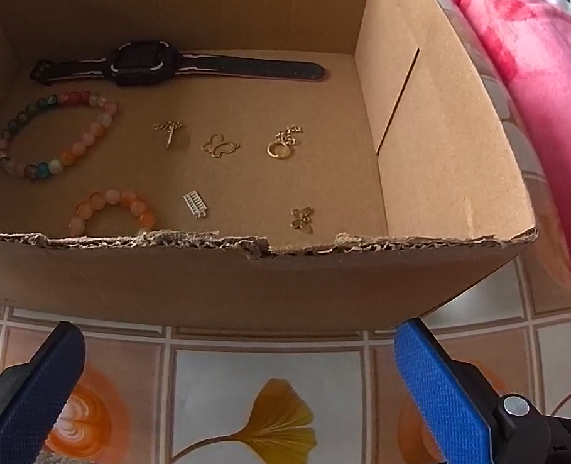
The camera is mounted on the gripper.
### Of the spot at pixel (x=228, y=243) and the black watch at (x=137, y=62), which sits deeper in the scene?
the black watch at (x=137, y=62)

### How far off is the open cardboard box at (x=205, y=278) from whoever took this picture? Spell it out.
four inches

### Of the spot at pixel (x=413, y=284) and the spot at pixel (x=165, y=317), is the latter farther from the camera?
yes

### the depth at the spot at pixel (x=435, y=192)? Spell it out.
six inches

